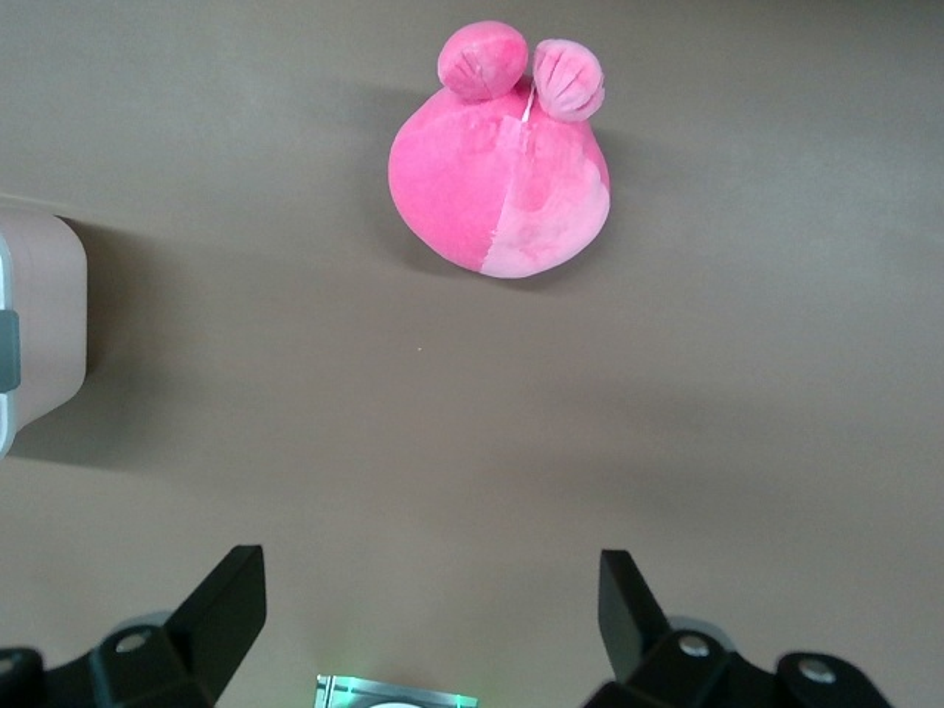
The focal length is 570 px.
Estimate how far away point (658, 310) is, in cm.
57.9
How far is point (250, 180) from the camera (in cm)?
54.6
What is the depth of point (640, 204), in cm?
55.5
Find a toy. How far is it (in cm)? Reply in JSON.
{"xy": [502, 179], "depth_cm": 41.4}
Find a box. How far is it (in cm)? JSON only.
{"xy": [39, 334], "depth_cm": 47.8}
